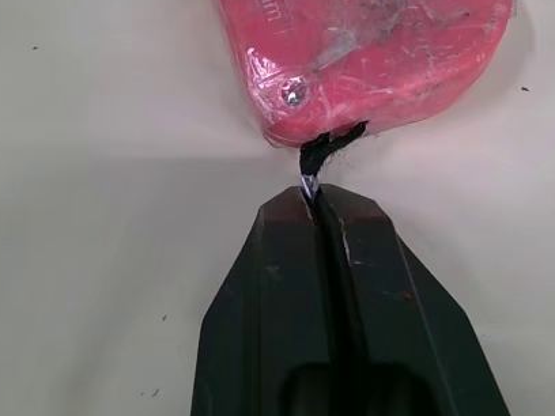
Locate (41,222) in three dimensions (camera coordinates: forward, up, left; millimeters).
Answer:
(103, -3, 46)

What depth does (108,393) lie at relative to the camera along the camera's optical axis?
0.10 meters

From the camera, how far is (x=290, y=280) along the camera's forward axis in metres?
0.07

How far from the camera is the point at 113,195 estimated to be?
0.342ft

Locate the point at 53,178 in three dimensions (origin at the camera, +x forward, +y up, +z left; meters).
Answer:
(0.105, 0.006, 0.045)

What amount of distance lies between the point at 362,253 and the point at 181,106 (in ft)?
0.17

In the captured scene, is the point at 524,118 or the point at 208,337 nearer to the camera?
the point at 208,337

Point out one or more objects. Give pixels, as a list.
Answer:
- little black string [329,142]

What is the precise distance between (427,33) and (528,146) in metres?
0.03

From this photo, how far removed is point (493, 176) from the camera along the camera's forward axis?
106mm

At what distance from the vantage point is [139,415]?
0.307 ft

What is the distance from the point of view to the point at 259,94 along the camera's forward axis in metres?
0.09

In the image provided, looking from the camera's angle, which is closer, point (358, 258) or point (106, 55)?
point (358, 258)

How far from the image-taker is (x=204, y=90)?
111mm

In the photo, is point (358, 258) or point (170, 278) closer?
point (358, 258)

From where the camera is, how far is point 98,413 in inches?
3.69

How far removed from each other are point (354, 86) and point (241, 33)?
0.073ft
